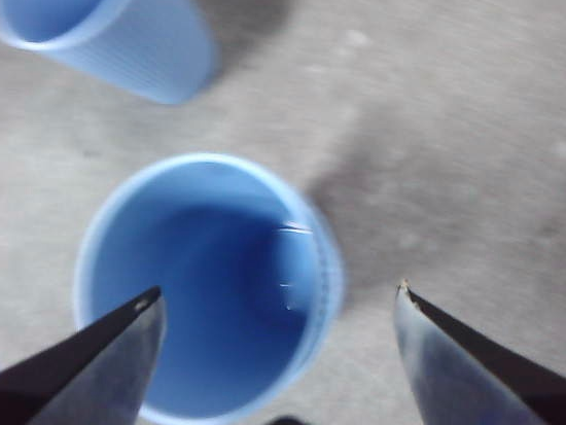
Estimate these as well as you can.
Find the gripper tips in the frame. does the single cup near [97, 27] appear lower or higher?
higher
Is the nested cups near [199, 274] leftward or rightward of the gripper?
left
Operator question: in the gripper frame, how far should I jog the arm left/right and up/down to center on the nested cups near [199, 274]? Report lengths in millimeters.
36 mm to the left, 29 mm down
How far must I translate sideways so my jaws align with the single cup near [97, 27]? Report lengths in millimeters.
77 mm to the left
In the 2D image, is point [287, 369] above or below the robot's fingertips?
below
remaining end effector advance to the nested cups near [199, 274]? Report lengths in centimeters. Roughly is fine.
7 cm
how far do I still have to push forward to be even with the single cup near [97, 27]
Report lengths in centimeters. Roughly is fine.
10 cm
